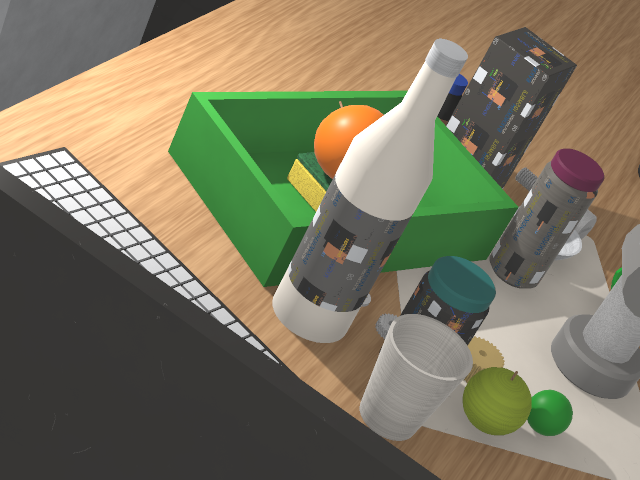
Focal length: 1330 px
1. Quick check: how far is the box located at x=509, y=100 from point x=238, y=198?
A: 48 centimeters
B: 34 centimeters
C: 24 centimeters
B
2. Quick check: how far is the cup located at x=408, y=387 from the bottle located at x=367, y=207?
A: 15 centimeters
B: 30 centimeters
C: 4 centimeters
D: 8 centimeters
A
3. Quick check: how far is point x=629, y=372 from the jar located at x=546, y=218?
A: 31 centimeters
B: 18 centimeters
B
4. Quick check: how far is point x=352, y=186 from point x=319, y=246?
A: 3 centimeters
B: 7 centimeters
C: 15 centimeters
B
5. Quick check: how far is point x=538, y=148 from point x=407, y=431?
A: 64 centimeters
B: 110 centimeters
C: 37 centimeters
A
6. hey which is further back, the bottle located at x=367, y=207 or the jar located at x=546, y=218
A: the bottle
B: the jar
B
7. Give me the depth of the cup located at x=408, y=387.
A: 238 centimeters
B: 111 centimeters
B
